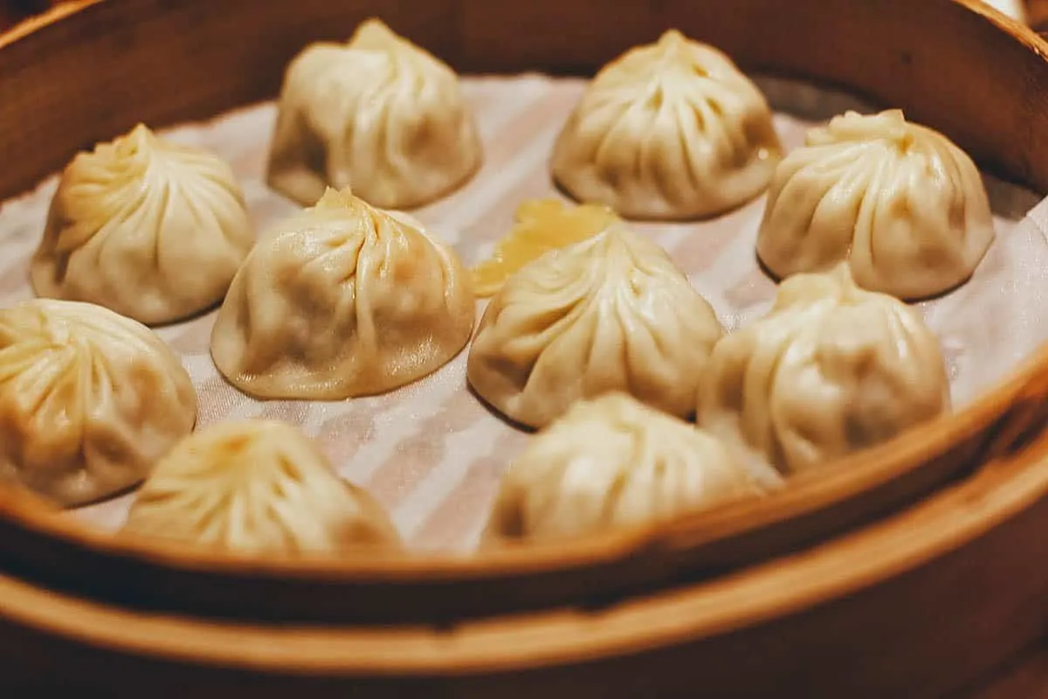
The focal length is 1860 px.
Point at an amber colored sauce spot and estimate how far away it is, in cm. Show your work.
Location: (538, 238)
Opposite edges: (472, 277), (606, 206)
Apparent span = √((606 − 472)² + (277 − 206)²) = 152 px
Actual span ≈ 3.4 cm
Depth = focal length × actual span ÷ apparent span = 1860 × 3.4 ÷ 152 = 41.6 cm
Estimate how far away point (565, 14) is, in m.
0.478
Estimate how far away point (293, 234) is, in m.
0.384
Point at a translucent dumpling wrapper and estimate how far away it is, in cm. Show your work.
Location: (615, 473)
Opposite edges: (498, 494), (772, 479)
Apparent span = √((772 − 498)² + (494 − 479)²) = 274 px
Actual span ≈ 4.8 cm
Depth = focal length × actual span ÷ apparent span = 1860 × 4.8 ÷ 274 = 32.6 cm
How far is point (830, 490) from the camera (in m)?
0.292
